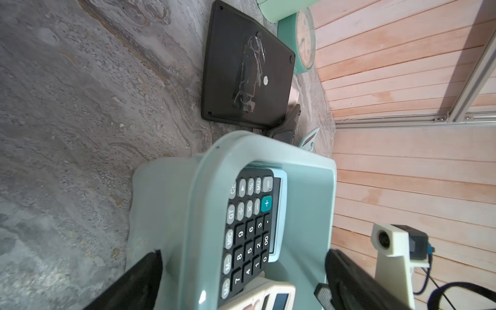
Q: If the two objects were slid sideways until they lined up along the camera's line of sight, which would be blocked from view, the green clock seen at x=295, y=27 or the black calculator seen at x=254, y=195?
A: the green clock
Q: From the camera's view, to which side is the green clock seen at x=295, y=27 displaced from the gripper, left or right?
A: right
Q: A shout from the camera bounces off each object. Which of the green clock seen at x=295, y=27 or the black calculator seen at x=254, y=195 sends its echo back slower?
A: the green clock
